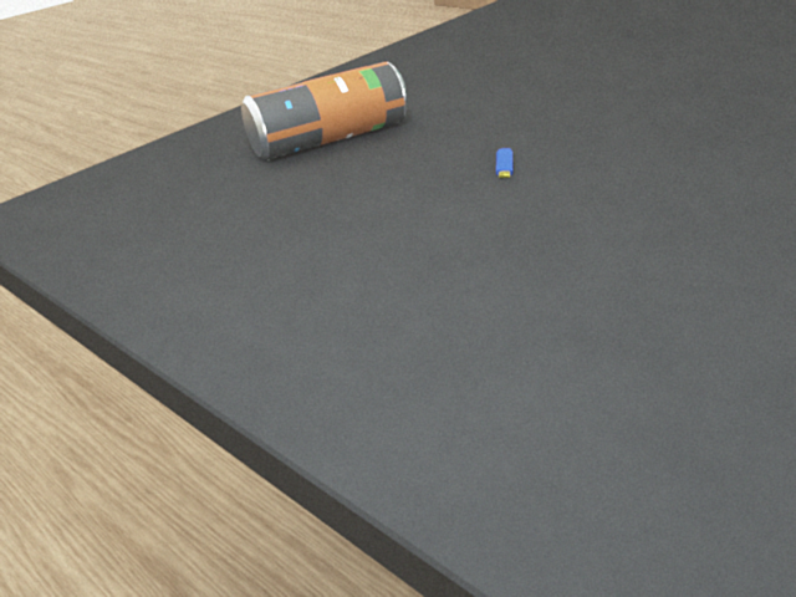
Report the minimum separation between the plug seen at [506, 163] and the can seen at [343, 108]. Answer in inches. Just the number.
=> 4
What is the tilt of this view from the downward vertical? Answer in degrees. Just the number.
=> 55
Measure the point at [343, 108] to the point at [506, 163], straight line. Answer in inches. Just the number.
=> 6
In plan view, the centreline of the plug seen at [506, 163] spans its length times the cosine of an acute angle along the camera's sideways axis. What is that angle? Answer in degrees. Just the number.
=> 83
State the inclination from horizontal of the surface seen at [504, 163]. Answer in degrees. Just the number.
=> 1
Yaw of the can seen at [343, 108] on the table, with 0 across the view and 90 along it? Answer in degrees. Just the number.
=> 27
